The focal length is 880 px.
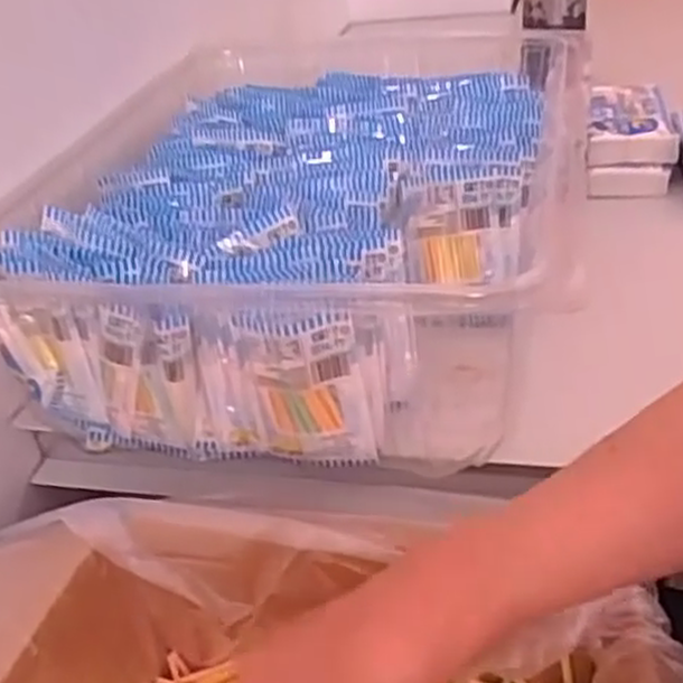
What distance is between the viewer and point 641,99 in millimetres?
829

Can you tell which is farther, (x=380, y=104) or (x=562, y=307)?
(x=380, y=104)

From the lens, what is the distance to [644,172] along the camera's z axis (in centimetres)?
74.4

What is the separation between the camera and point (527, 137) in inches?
24.87

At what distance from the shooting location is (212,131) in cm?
67.0

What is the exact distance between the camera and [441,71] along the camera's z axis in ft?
2.547

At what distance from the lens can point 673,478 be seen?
329mm

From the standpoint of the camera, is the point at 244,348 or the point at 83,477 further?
the point at 83,477

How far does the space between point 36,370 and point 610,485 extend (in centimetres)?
32.1

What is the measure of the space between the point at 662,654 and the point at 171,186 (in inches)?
16.24

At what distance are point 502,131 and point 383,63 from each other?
0.603ft

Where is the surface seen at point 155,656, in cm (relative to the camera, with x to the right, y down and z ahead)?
(-10.9, 18.4, 51.0)

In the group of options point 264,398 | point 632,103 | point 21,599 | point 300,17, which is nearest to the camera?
point 21,599

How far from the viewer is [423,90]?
0.729 m

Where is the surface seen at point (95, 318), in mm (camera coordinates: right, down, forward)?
(-131, -12, 465)

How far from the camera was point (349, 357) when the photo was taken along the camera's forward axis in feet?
1.472

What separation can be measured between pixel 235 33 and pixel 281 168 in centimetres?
86.7

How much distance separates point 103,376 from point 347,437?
0.463 feet

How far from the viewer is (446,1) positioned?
1.422 metres

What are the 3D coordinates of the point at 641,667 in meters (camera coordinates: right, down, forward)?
(0.122, 0.133, 0.358)

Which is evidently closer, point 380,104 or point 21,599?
point 21,599

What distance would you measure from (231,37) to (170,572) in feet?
3.823

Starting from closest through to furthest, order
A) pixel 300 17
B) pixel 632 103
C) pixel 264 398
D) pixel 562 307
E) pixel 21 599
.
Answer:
pixel 562 307, pixel 21 599, pixel 264 398, pixel 632 103, pixel 300 17
